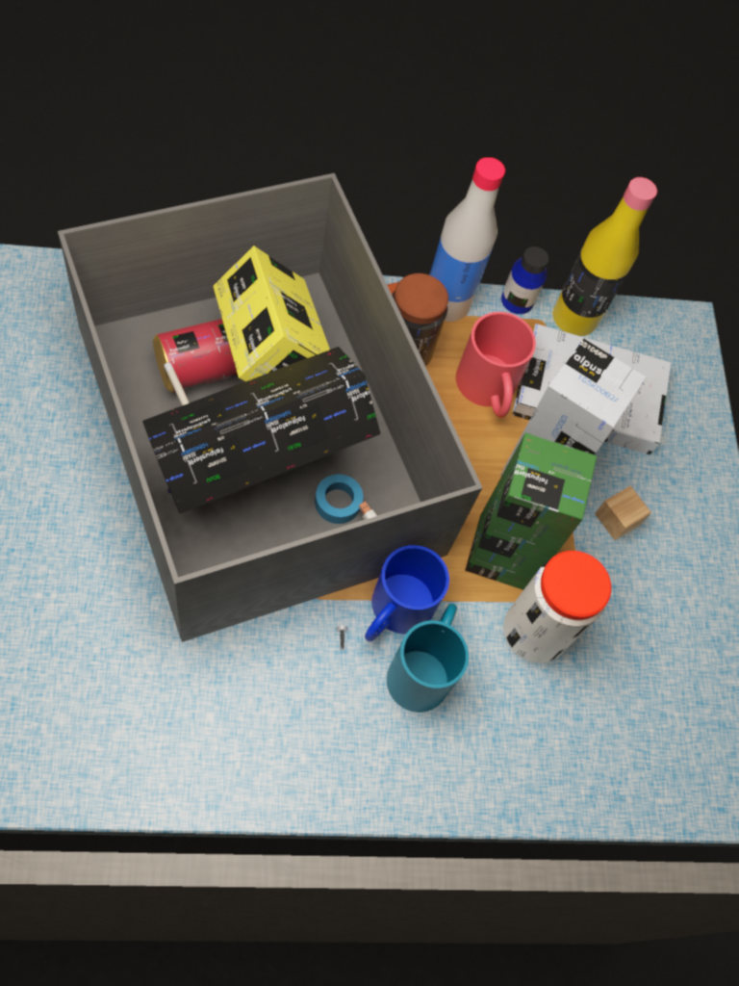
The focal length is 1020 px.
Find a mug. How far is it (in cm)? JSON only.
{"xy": [409, 585], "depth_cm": 109.5}
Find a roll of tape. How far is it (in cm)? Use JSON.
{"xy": [343, 485], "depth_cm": 112.4}
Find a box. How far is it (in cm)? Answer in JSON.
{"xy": [262, 428], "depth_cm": 94.4}
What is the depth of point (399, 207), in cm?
214.9
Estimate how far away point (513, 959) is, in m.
1.542
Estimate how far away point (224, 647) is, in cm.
104.5
